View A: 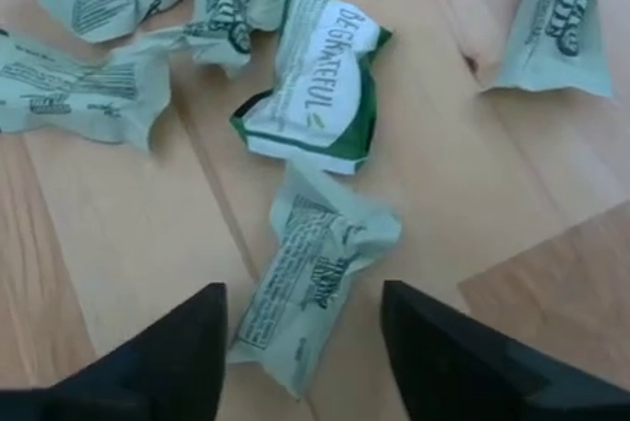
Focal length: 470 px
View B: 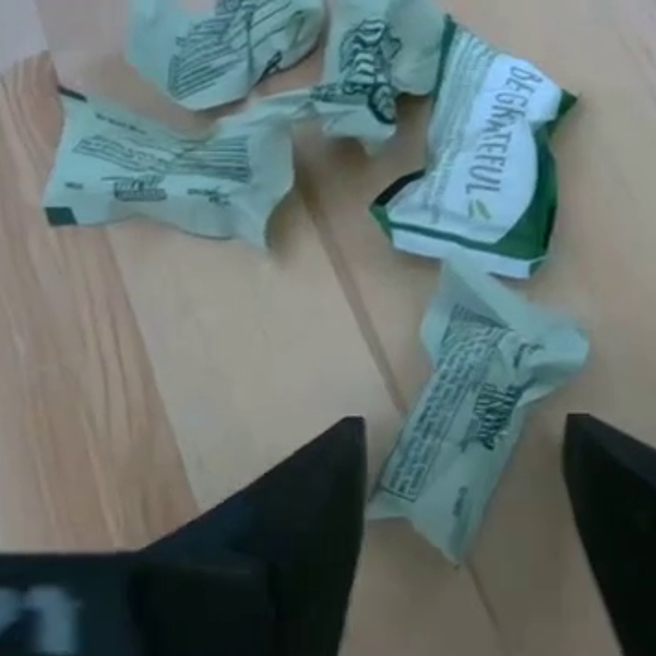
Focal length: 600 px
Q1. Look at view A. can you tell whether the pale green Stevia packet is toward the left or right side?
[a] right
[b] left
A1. b

